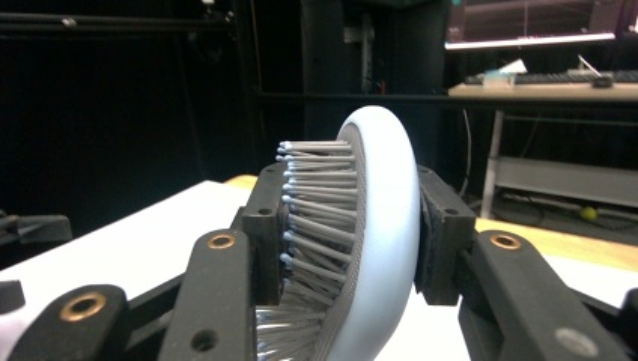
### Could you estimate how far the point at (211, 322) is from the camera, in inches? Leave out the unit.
2

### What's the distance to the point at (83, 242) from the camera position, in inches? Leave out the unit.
19

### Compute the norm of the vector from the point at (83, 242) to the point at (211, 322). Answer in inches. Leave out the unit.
21

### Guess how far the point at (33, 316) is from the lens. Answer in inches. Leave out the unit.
13

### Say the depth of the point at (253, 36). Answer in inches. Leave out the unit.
58

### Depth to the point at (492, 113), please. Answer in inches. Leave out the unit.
61

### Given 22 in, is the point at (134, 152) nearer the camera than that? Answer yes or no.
No.

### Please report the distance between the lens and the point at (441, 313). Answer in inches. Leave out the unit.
12

